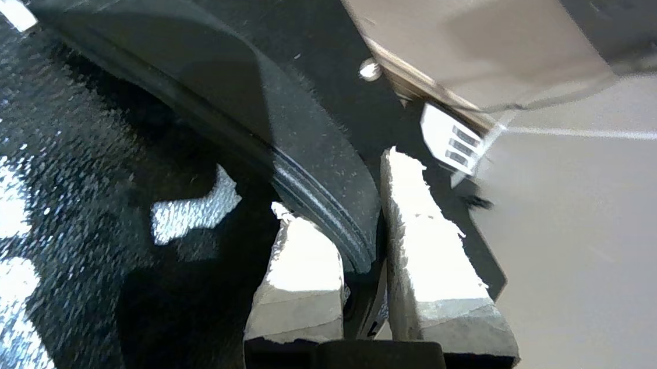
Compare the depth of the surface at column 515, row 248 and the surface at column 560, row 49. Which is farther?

the surface at column 515, row 248

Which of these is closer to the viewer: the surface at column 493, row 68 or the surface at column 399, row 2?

the surface at column 399, row 2

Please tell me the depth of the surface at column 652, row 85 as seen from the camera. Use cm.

40.3 centimetres

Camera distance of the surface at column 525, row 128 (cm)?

61.4 centimetres

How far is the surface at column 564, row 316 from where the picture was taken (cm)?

59.4 centimetres

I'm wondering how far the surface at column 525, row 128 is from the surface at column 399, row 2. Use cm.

37.0 centimetres

